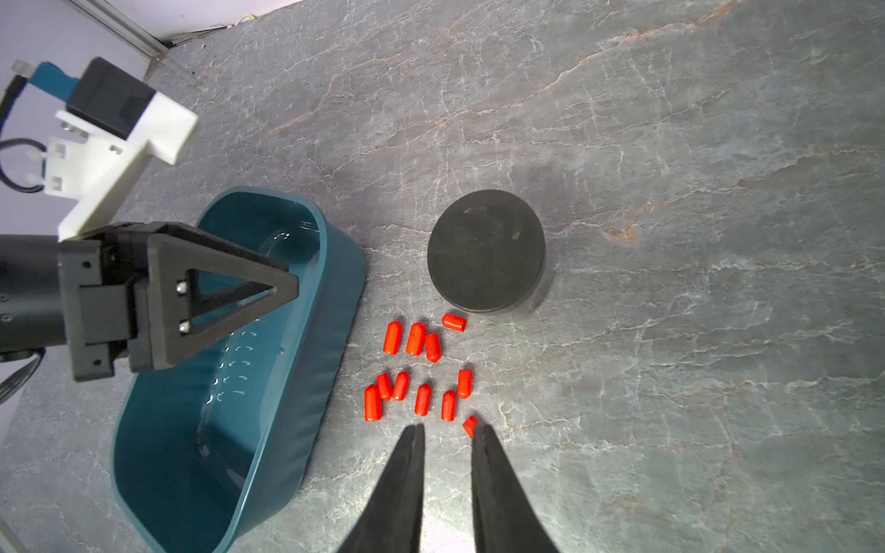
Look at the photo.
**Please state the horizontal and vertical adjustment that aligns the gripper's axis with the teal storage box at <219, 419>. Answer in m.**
left by 0.219 metres and down by 0.167 metres

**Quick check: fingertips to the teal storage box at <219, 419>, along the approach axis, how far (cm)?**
14.2 centimetres

